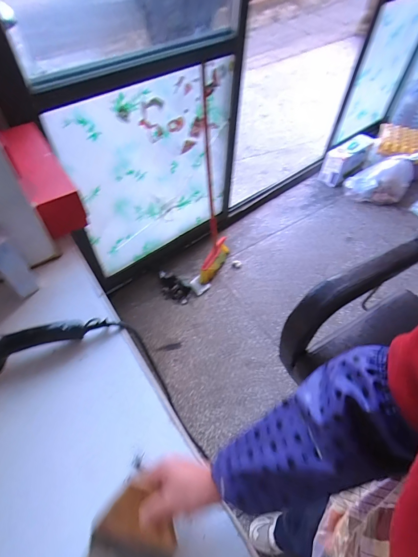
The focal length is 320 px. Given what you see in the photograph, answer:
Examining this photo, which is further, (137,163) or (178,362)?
(178,362)

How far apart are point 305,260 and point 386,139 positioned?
3.564ft

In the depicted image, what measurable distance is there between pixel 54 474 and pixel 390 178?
211.4 cm

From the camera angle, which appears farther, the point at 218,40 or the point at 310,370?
the point at 218,40

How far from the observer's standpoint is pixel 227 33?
3.645 ft

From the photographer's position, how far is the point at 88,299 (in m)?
0.642

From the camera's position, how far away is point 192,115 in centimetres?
124.7

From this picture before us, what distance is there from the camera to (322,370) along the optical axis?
1.207ft

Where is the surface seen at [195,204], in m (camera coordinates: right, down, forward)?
(-0.066, -0.362, 1.547)

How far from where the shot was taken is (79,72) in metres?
0.897

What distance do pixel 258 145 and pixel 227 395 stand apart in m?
2.200

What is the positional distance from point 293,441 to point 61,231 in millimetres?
620

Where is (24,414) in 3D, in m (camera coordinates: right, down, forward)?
(-0.307, 0.226, 0.527)

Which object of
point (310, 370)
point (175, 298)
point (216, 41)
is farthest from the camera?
point (175, 298)

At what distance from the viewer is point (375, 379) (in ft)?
1.010

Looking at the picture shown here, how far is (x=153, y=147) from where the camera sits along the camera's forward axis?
3.973ft

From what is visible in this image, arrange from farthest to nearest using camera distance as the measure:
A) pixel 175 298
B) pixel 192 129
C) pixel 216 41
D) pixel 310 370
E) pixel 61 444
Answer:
pixel 175 298, pixel 192 129, pixel 216 41, pixel 310 370, pixel 61 444

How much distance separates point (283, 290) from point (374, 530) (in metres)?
1.251

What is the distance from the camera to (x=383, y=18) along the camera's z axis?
2.103 meters

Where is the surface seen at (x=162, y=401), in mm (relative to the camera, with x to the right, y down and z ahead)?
(-76, 202, 521)

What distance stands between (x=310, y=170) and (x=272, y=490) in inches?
83.52

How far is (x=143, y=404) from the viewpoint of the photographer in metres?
0.530

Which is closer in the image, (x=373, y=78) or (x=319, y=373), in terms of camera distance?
(x=319, y=373)
